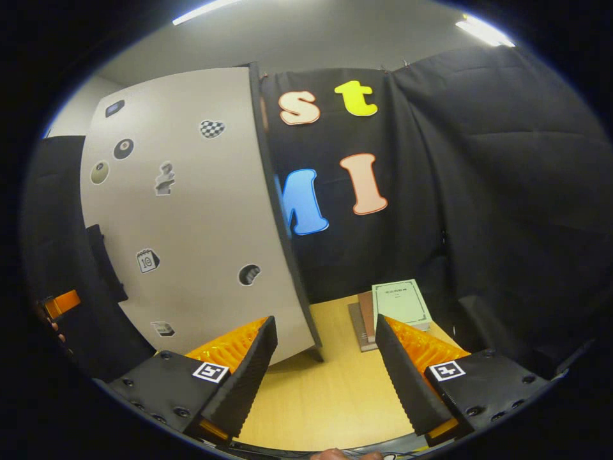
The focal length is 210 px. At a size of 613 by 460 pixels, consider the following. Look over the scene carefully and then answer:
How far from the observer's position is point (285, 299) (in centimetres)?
41.2

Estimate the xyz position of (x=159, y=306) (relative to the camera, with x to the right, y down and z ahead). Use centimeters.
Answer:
(-26.5, 14.9, 26.7)

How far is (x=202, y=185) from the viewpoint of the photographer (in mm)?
306

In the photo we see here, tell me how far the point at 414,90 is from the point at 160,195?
120.7cm

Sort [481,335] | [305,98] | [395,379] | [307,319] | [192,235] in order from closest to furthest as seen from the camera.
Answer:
[395,379] < [192,235] < [307,319] < [481,335] < [305,98]

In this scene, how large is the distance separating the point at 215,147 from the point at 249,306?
342 mm

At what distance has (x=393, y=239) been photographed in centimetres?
93.6

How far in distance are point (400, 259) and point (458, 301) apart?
15.55 inches

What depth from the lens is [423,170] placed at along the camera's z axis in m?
0.833

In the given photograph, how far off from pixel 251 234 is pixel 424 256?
86.8 centimetres

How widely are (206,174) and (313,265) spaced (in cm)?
68.2

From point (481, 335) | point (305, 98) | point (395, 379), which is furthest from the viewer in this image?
point (305, 98)

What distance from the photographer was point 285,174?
83.0 centimetres

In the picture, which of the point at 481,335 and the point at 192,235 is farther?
the point at 481,335

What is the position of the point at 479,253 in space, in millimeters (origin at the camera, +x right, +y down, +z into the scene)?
(716, 106, 622)

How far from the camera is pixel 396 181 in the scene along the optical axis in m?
0.905

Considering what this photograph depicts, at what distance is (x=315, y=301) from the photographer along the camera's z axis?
91.6cm

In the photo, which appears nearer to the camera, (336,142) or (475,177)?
(475,177)

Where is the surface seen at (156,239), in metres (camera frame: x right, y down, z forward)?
(-0.248, 0.016, 0.270)

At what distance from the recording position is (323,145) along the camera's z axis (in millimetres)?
852

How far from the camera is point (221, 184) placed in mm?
323

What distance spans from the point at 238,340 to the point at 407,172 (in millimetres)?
1016

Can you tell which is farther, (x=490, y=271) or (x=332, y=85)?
(x=332, y=85)
